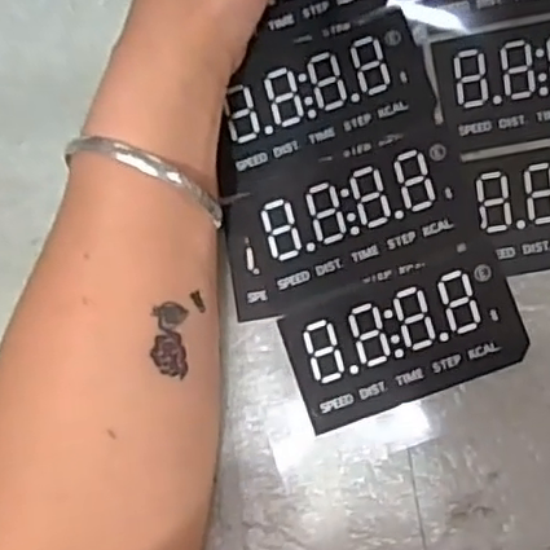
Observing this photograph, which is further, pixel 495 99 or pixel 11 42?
pixel 11 42

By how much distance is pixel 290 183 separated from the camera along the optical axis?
1.058 feet

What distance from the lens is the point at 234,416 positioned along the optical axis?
31.2cm

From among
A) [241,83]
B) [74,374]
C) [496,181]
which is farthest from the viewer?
[241,83]

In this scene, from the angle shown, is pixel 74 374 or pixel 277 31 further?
pixel 277 31

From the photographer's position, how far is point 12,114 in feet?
1.18

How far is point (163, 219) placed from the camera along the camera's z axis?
28.1cm

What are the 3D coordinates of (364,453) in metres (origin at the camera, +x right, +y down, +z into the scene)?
(0.035, 0.070, 0.297)

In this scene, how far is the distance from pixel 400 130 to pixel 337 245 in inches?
2.13

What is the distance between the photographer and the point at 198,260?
29.0 cm

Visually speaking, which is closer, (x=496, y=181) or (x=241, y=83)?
(x=496, y=181)

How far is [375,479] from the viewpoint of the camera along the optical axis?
0.965 feet

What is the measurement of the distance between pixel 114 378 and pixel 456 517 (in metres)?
0.14

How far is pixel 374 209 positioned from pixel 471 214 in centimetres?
3.9

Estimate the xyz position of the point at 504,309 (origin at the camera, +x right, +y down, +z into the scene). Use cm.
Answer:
(9.0, 1.4, 29.4)

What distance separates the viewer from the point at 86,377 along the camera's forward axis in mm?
263

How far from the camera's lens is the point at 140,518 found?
264mm

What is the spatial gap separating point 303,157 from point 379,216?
40 mm

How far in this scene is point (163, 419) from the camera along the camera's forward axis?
272 millimetres

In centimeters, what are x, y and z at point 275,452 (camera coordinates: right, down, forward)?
(0.1, 7.1, 30.5)

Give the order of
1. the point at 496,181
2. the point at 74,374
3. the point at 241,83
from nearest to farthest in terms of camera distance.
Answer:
the point at 74,374 → the point at 496,181 → the point at 241,83

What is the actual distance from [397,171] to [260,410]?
0.11 m

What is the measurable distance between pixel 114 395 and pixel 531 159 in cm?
18.2
